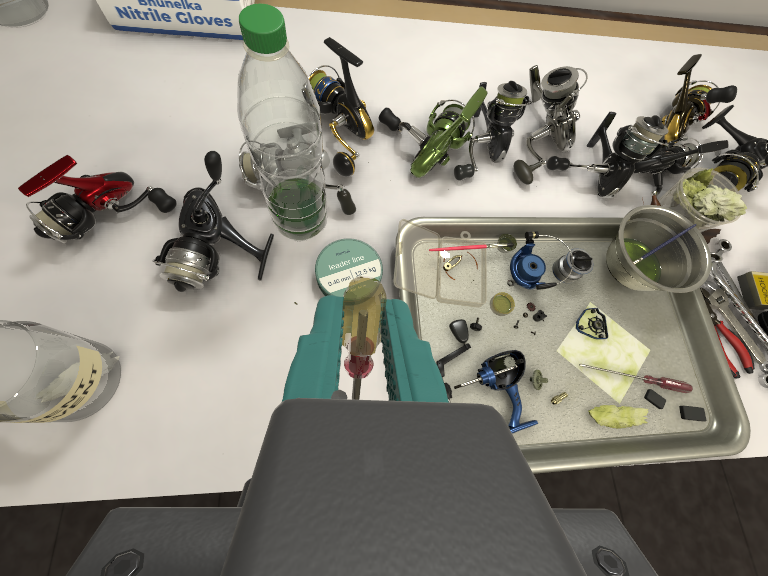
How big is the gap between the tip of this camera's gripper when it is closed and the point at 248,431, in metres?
0.320

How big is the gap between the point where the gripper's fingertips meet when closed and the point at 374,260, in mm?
313

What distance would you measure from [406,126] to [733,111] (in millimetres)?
658

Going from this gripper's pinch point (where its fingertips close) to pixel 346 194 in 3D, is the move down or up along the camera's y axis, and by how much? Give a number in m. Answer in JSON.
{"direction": "up", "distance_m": 0.137}

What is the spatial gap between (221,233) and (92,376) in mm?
203

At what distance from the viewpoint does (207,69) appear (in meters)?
0.581

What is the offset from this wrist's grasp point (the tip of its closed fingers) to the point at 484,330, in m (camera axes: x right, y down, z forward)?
(0.143, 0.044, 0.314)

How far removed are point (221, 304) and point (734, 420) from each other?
2.168ft

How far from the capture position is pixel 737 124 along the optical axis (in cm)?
68.0

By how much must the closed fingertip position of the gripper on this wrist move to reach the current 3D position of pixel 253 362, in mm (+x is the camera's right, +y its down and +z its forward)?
(-147, 77, 270)

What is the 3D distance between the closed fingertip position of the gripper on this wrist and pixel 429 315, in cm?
32.1

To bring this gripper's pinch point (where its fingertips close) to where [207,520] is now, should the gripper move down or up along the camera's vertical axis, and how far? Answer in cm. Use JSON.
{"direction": "down", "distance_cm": 2.2}

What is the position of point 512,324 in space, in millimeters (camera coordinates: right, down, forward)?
(172, 49, 489)

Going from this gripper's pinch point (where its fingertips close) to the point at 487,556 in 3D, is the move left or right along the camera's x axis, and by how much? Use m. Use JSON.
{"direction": "right", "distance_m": 0.019}

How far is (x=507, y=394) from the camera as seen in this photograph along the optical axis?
17.96 inches

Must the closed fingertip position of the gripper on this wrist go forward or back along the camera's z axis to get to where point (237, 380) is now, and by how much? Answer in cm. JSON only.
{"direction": "forward", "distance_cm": 26.1}

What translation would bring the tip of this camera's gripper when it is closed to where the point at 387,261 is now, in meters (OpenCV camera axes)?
(0.015, -0.049, 0.335)

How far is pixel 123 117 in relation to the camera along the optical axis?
0.533m

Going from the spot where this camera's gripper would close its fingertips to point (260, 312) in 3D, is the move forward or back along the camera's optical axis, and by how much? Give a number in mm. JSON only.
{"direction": "forward", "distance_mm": 291}

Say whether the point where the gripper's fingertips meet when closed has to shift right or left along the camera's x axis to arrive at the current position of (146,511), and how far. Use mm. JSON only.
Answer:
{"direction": "left", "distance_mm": 26}
